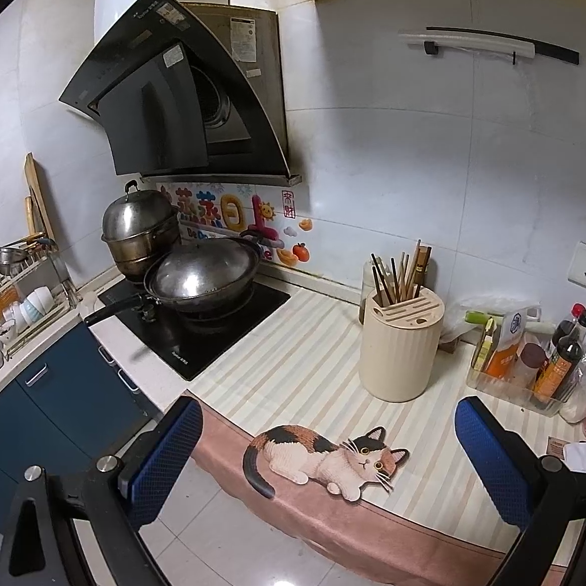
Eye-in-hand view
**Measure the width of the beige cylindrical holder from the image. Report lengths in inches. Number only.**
5.5

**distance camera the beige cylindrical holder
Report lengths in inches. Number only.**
19.5

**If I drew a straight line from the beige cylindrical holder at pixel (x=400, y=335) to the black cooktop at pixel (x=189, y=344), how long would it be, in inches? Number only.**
21.8

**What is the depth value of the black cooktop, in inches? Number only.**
29.7

